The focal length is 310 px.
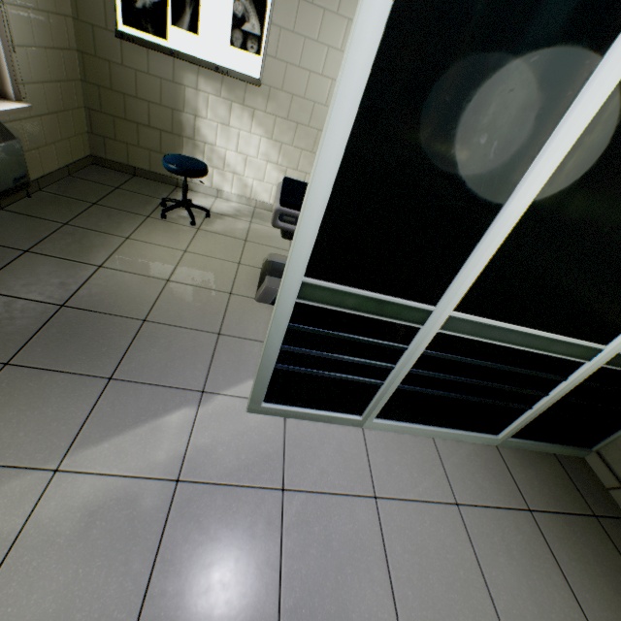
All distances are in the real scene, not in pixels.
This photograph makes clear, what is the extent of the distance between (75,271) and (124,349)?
35.3 inches

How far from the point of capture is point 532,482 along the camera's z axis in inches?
78.9

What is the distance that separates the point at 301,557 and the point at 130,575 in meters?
0.67

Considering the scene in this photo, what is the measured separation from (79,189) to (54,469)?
2.99 m

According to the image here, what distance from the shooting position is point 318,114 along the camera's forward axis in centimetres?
354

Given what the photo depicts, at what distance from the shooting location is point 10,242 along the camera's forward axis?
7.66ft

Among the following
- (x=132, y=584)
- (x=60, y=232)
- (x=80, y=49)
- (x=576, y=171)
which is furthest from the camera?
(x=80, y=49)

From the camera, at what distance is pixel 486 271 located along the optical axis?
1293 millimetres

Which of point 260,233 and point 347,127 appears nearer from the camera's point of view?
point 347,127

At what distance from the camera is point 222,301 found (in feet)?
8.23

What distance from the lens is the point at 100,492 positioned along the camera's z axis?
4.35ft

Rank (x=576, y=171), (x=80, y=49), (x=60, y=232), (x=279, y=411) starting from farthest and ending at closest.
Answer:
1. (x=80, y=49)
2. (x=60, y=232)
3. (x=279, y=411)
4. (x=576, y=171)

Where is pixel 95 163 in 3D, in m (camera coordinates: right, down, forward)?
(-2.60, -1.78, 3.76)

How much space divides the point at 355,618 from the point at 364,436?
825 mm

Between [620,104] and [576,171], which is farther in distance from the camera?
[576,171]

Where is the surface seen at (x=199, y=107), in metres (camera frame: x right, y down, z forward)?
(-1.24, -2.27, 3.46)

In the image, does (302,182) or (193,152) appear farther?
(193,152)

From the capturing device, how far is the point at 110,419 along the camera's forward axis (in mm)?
1564

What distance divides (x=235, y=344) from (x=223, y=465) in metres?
0.83

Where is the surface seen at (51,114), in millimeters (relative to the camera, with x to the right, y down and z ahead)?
(-2476, -1872, 2973)

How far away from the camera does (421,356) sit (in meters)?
1.60

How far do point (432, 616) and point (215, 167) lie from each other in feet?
14.2

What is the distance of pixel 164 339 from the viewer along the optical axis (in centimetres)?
205
